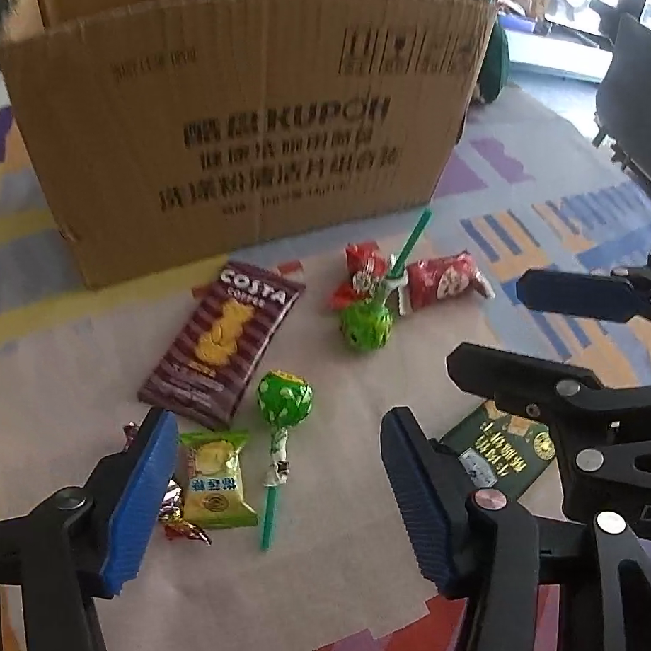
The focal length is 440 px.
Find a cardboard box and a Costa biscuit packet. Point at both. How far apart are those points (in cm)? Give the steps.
Cardboard box: pixel (222, 99), depth ≈ 16.5 cm
Costa biscuit packet: pixel (199, 380), depth ≈ 19.2 cm
Offset across the image ≈ 12.0 cm
Depth offset = 19.2 - 16.5 = 2.7 cm
Distance = √(offset across the image² + depth offset²) = √(12.0² + 2.7²) = 12.3 cm
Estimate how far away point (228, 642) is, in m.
0.133
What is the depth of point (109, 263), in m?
0.217
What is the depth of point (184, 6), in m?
0.125
